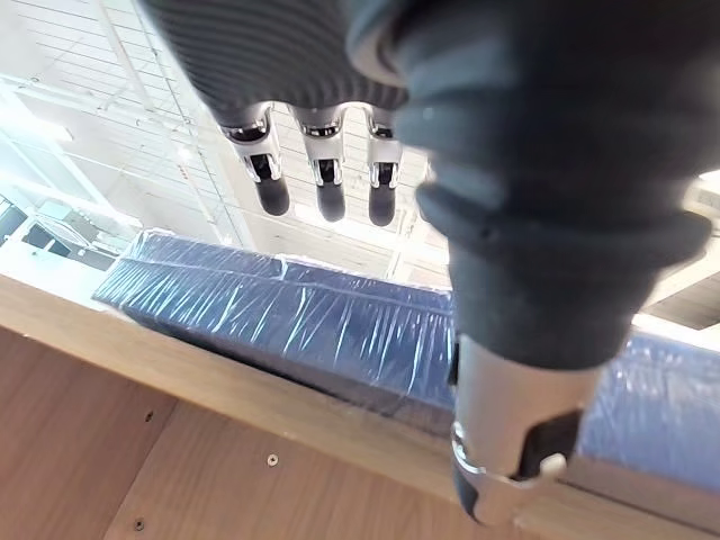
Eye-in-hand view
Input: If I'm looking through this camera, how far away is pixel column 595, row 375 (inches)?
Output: 2.4 in.
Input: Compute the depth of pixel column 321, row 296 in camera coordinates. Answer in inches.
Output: 5.4 in.
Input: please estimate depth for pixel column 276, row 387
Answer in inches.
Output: 4.9 in.
